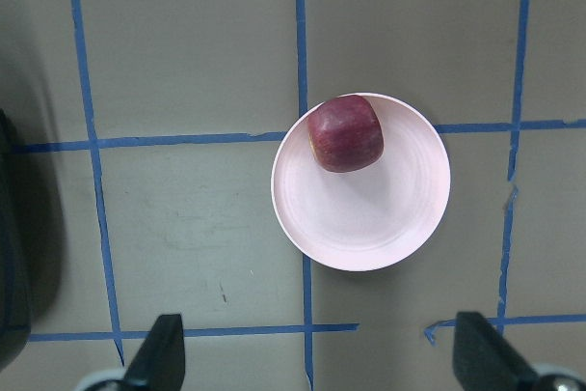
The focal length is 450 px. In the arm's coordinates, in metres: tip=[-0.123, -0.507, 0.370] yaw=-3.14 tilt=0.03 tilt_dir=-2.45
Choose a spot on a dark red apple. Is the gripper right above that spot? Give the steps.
Dark red apple: at (347, 143)
Going straight down, the gripper lands at: (296, 188)
Error right in the picture ~ 0.048 m
Error up in the picture ~ 0.053 m
Picture right, in the arm's axes = (cos(yaw), sin(yaw)) = (cos(-3.14), sin(-3.14)) = (-1.000, -0.002)
Picture up, in the arm's axes = (-sin(yaw), cos(yaw)) = (0.002, -1.000)
Move = error right * picture right + error up * picture up = 0.048 * (-1.000, -0.002) + 0.053 * (0.002, -1.000) = (-0.048, -0.053) m
New position = tip + move = (-0.123, -0.507) + (-0.048, -0.053) = (-0.171, -0.560) m
Distance to move = sqrt((-0.048)**2 + (-0.053)**2) = 0.072 m
Lined up (within 0.02 m)? 0.072 >= 0.02, so no
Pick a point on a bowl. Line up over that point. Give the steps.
Bowl: at (359, 220)
Going straight down, the gripper lands at: (296, 188)
Error right in the picture ~ 0.074 m
Error up in the picture ~ -0.040 m
Picture right, in the arm's axes = (cos(yaw), sin(yaw)) = (cos(-3.14), sin(-3.14)) = (-1.000, -0.002)
Picture up, in the arm's axes = (-sin(yaw), cos(yaw)) = (0.002, -1.000)
Move = error right * picture right + error up * picture up = 0.074 * (-1.000, -0.002) + (-0.040) * (0.002, -1.000) = (-0.074, 0.040) m
New position = tip + move = (-0.123, -0.507) + (-0.074, 0.040) = (-0.197, -0.467) m
Distance to move = sqrt((-0.074)**2 + 0.040**2) = 0.084 m
Lined up to begin with (within 0.02 m)? 0.084 >= 0.02, so no
